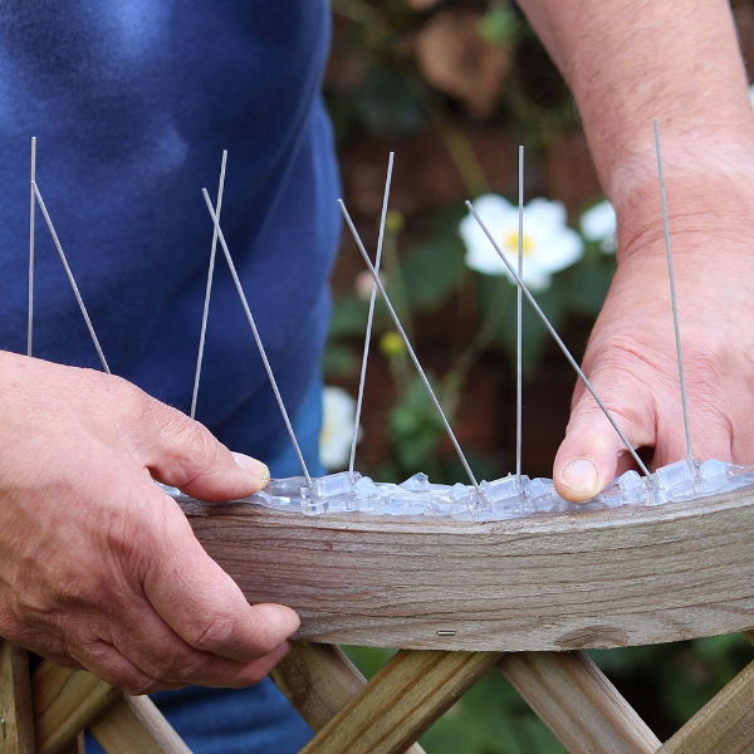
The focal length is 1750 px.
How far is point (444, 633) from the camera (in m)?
0.498
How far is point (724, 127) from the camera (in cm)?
56.4
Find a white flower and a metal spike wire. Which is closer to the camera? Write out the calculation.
White flower: pixel (537, 239), depth ≈ 97.4 cm
Metal spike wire: pixel (672, 292), depth ≈ 48.9 cm
Compare the depths: 48.9 < 97.4
Closer: metal spike wire
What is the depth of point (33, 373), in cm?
49.3
